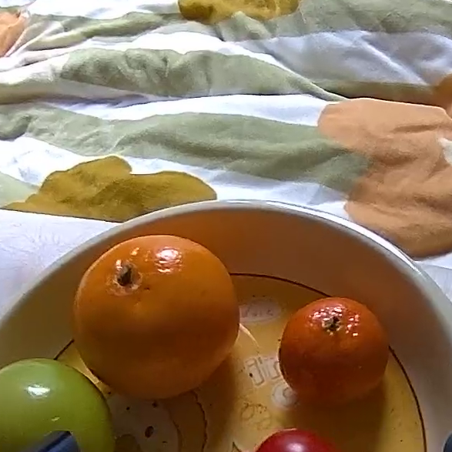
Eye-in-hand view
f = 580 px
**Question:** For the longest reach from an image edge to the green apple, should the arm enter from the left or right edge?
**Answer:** Right.

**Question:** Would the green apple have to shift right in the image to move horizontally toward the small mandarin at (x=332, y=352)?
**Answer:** Yes.

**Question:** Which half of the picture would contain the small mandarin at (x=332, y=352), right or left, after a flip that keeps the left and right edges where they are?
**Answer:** Right.

